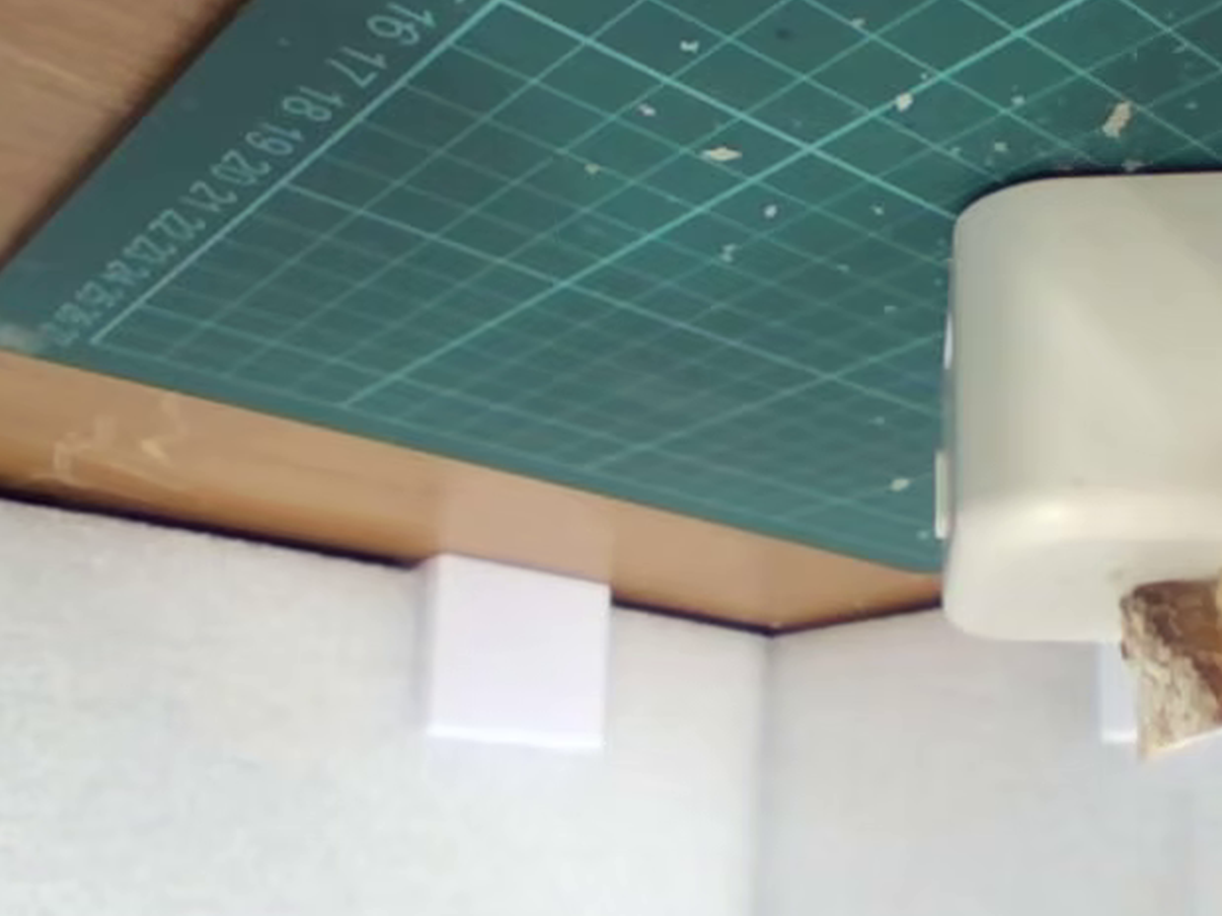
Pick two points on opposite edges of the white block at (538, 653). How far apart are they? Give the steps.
Actual size ~ 7.4 cm
Opposite edges: (420, 647), (607, 658)
Size in the image = sqrt((607 - 420)**2 + (658 - 647)**2) = 187 px
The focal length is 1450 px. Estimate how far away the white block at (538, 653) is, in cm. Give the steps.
Depth = focal length * actual size / size in the image = 1450 * 7.4 / 187 = 57.4 cm
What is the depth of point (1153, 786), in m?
0.486
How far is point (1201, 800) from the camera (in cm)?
47.4
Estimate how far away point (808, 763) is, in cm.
60.5
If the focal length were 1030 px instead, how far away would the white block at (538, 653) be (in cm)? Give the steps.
Depth = focal length * actual size / size in the image = 1030 * 7.4 / 187 = 40.8 cm
